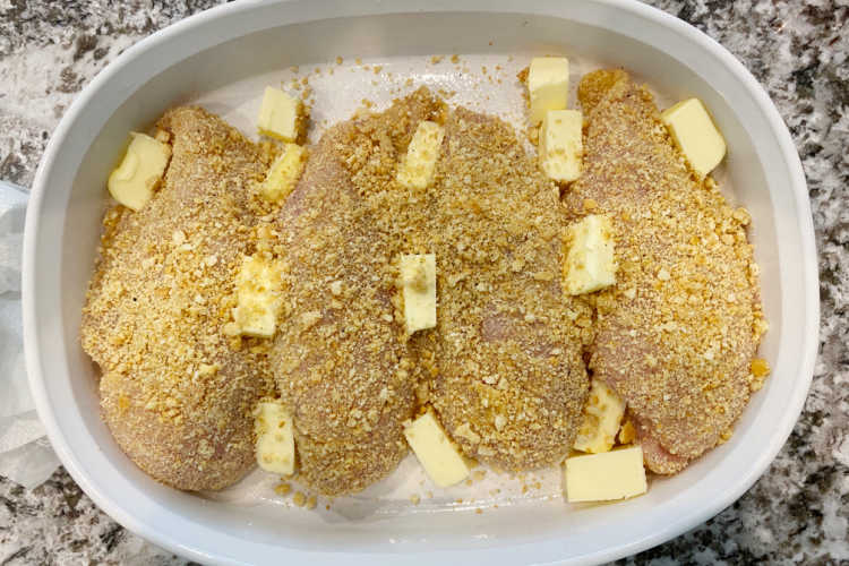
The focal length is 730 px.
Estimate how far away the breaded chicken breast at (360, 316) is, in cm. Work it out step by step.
Endpoints: (368, 113), (330, 496)
Physical size ≈ 15.7 cm
Size in pixels = √((368 - 330)² + (496 - 113)²) = 385 px
Distance = focal length · physical size / size in pixels = 730 · 15.7 / 385 = 29.8 cm
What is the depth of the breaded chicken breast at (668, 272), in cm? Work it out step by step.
Endpoints: (620, 69), (681, 470)
Physical size ≈ 16.5 cm
Size in pixels = √((681 - 620)² + (470 - 69)²) = 406 px
Distance = focal length · physical size / size in pixels = 730 · 16.5 / 406 = 29.7 cm
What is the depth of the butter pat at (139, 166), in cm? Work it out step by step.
Endpoints: (156, 137), (121, 205)
Physical size ≈ 3.3 cm
Size in pixels = √((156 - 121)² + (205 - 137)²) = 76 px
Distance = focal length · physical size / size in pixels = 730 · 3.3 / 76 = 31.7 cm
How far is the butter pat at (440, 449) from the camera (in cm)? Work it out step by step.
Endpoints: (414, 419), (456, 484)
Physical size ≈ 3.3 cm
Size in pixels = √((456 - 414)² + (484 - 419)²) = 77 px
Distance = focal length · physical size / size in pixels = 730 · 3.3 / 77 = 31.3 cm
